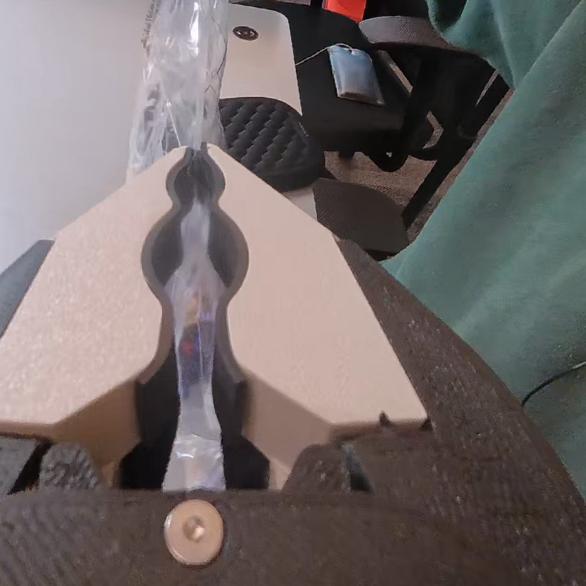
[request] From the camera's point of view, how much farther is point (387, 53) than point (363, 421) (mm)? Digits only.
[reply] 1186
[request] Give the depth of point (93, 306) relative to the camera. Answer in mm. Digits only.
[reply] 78
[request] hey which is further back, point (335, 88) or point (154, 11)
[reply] point (335, 88)
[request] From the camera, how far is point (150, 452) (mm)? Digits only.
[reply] 294
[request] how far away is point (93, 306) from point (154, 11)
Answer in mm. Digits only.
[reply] 130
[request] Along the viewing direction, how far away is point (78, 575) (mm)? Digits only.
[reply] 50
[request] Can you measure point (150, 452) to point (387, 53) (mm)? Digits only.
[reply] 1247
